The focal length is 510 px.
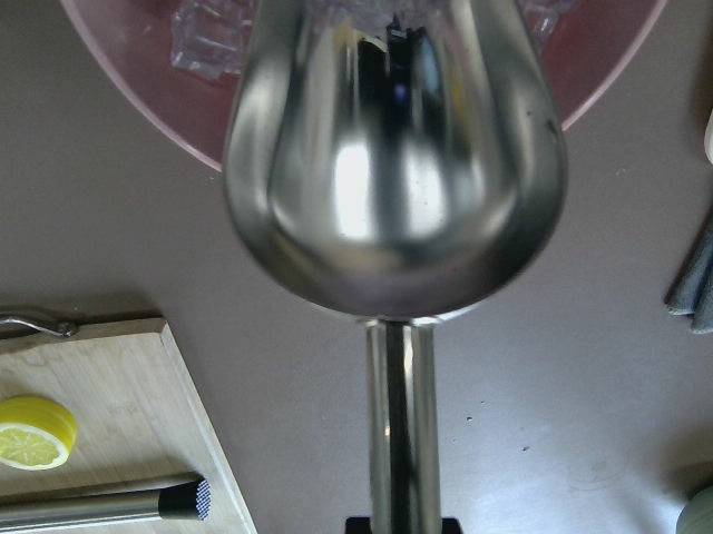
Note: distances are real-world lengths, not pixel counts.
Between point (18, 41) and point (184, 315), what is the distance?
7.32 inches

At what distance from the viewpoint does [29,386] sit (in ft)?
1.200

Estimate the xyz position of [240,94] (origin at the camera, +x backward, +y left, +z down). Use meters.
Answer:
(-0.130, 0.030, -0.043)

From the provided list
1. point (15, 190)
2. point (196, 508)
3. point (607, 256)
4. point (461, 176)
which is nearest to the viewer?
point (461, 176)

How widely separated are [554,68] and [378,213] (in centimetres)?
14.1

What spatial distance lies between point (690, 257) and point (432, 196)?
1.071 ft

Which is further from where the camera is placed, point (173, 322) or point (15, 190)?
point (173, 322)

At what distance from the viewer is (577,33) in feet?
0.659

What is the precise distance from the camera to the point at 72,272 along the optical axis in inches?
13.07

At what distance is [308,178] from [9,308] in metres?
0.326

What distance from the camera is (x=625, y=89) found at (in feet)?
0.929

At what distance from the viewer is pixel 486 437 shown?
46.2 centimetres

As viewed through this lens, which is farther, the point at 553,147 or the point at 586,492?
the point at 586,492

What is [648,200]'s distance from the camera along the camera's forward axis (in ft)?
1.070

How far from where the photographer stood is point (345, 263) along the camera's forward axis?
0.113 m

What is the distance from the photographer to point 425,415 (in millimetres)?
105

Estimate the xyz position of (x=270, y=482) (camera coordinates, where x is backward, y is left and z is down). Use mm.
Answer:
(-482, 82, 204)

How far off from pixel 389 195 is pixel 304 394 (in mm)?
331

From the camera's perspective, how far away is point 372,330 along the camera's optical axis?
113 mm

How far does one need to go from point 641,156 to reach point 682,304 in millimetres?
131

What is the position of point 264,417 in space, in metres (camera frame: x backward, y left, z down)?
(-0.428, 0.077, 0.127)

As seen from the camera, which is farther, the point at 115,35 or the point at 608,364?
the point at 608,364

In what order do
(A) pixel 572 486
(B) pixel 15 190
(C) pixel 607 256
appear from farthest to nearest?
1. (A) pixel 572 486
2. (C) pixel 607 256
3. (B) pixel 15 190
